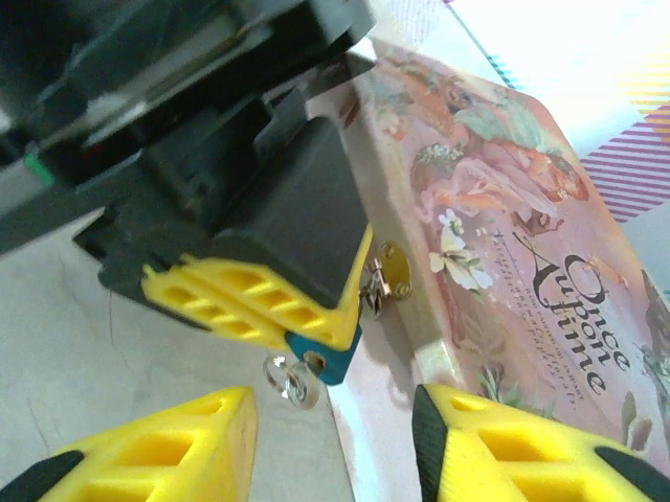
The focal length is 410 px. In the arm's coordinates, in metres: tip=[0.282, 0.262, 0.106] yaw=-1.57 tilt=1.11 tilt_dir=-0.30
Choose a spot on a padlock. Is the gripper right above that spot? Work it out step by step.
Padlock: pixel (333, 361)
Spot straight below the gripper: (312, 416)
Offset right in the picture ≈ 0.014 m
Offset up in the picture ≈ 0.020 m
Picture right, in the arm's axes = (cos(yaw), sin(yaw)) = (cos(-1.57), sin(-1.57)) = (0.001, -1.000)
Picture up, in the arm's axes = (-sin(yaw), cos(yaw)) = (1.000, 0.001)
Move = offset right × picture right + offset up × picture up = 0.014 × (0.001, -1.000) + 0.020 × (1.000, 0.001) = (0.020, -0.014) m
Target = tip + move = (0.282, 0.262) + (0.020, -0.014) = (0.302, 0.248) m
Distance to move = √(0.020² + (-0.014)²) = 0.024 m
Lined up (within 0.02 m)? 0.024 ≥ 0.02, so no
